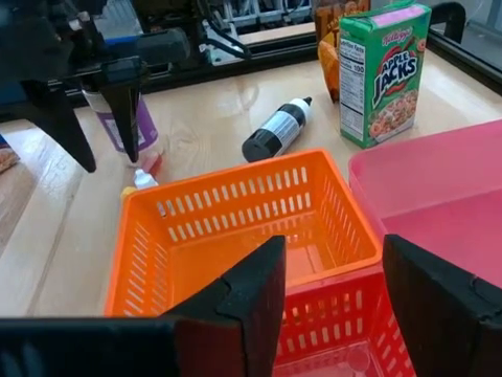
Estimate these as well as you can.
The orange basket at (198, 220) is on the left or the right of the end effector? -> left
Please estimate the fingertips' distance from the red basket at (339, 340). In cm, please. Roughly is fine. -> 12 cm
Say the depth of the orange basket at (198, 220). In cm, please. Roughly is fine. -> 27 cm
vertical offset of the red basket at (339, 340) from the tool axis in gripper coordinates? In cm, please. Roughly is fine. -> 10 cm down
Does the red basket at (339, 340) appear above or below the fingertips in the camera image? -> below
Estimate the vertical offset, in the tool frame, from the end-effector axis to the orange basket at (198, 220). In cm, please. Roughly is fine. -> 6 cm down
